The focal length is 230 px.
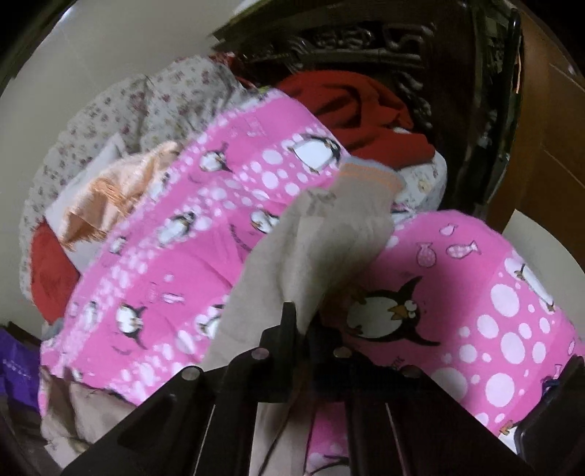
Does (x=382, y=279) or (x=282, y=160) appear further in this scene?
(x=282, y=160)

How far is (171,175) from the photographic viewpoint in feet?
0.946

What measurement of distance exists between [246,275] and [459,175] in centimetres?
45.0

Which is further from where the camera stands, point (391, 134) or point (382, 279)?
point (391, 134)

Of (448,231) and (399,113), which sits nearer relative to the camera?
(448,231)

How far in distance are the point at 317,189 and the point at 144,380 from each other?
23.3 cm

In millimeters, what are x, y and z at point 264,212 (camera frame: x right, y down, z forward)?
(-30, -36, 214)

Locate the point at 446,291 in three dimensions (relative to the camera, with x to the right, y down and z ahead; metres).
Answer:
(0.087, 0.024, 0.107)

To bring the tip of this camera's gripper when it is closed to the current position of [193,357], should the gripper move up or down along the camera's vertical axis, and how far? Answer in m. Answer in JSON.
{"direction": "down", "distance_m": 0.048}

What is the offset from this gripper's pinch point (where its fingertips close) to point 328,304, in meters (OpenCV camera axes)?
(0.020, -0.001, 0.015)

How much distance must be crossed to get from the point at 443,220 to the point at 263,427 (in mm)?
179

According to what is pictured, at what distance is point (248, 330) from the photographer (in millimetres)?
136

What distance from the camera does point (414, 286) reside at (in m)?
0.120

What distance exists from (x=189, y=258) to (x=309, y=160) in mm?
160

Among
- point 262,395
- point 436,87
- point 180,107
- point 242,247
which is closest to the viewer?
point 262,395

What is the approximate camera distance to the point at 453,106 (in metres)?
0.257

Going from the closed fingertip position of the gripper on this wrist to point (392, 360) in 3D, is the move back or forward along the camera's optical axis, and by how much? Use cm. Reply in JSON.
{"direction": "back", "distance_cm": 2.2}

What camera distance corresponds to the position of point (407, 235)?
0.470ft

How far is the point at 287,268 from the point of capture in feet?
0.491

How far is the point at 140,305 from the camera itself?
179 millimetres

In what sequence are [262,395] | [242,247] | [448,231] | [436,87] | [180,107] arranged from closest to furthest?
[262,395] → [448,231] → [242,247] → [436,87] → [180,107]

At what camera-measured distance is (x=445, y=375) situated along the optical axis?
0.287 ft

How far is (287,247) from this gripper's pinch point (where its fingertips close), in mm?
48

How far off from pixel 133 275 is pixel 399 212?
10.59 inches

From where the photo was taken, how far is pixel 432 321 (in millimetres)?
105

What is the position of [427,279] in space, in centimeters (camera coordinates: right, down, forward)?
(7.8, 1.7, 11.7)
